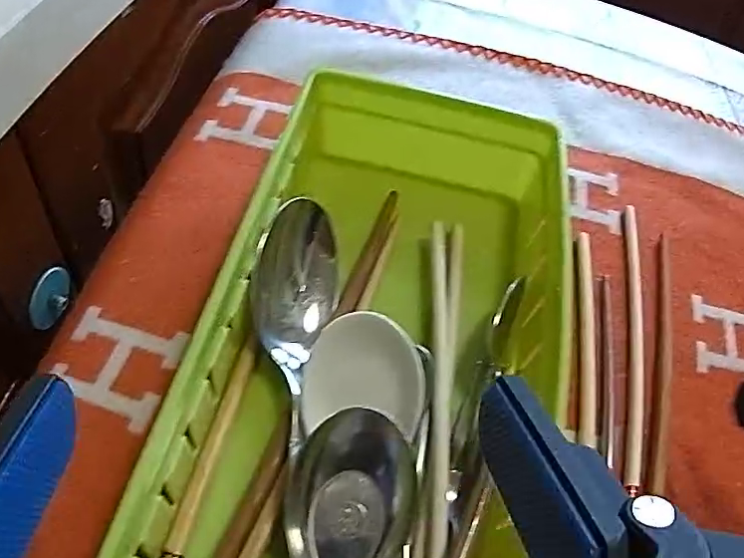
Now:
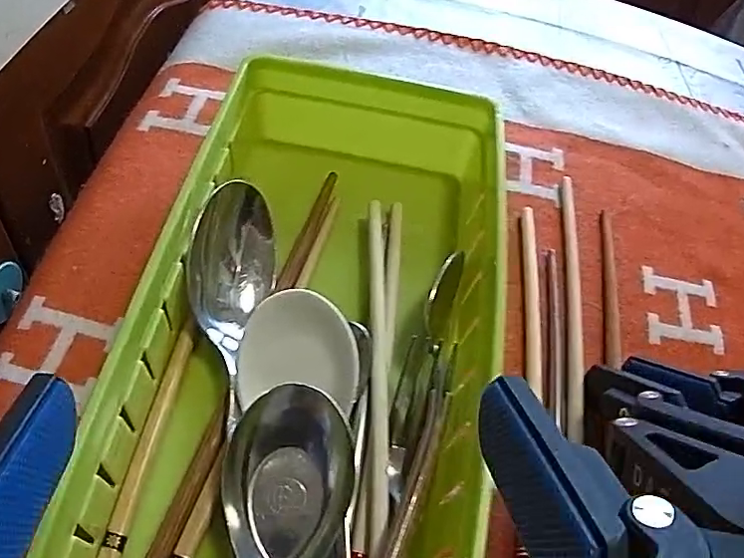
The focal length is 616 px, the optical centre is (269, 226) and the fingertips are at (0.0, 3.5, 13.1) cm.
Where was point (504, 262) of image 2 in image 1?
[568, 289]
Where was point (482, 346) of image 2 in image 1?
[545, 373]
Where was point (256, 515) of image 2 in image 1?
[316, 538]
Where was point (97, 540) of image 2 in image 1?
out of view
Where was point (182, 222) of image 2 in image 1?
[249, 239]
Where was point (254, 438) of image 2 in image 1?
[320, 461]
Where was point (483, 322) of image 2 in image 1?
[546, 349]
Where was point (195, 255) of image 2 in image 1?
[261, 273]
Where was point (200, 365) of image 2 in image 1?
[261, 383]
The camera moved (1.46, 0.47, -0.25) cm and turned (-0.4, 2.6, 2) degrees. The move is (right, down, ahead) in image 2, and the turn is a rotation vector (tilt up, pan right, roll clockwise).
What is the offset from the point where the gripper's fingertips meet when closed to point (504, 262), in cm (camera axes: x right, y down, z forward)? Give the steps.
Match in image 1: (568, 289)
Lens distortion: too large to triangulate
Depth by eye ≈ 20.0 cm
Right of the camera ≈ 8.1 cm
Down from the camera ≈ 1.2 cm
From the fingertips = (right, down, depth) - fingertips = (8.1, 1.2, 20.0) - (0.0, 3.5, 13.1) = (8.1, -2.3, 6.9) cm
Would the fingertips close on that exact spot? no
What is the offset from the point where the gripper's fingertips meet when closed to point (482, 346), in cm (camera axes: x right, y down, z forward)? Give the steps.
Match in image 1: (545, 373)
Lens distortion: too large to triangulate
Depth by eye ≈ 18.9 cm
Right of the camera ≈ 6.9 cm
Down from the camera ≈ 3.9 cm
From the fingertips = (right, down, depth) - fingertips = (6.9, 3.9, 18.9) - (0.0, 3.5, 13.1) = (6.9, 0.4, 5.8) cm
Would the fingertips close on that exact spot? no
